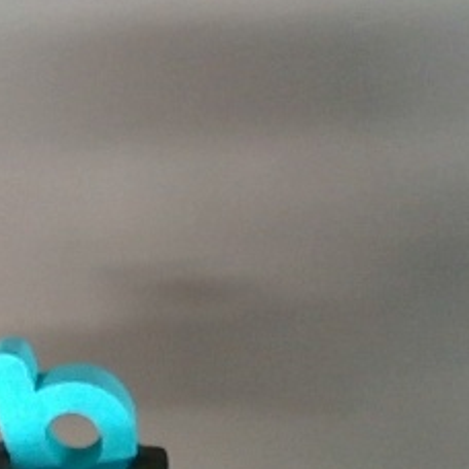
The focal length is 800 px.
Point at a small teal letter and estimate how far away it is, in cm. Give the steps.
Position in the image: (29, 398)
Edge pixels: (0, 432), (126, 390)
Size in pixels = sqrt((126 - 0)^2 + (432 - 390)^2) = 133 px
Real size: about 2.5 cm
Depth = focal length * real size / size in pixels = 800 * 2.5 / 133 = 15.0 cm
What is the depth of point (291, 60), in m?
0.210
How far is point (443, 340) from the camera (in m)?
0.237
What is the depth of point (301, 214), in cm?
22.3
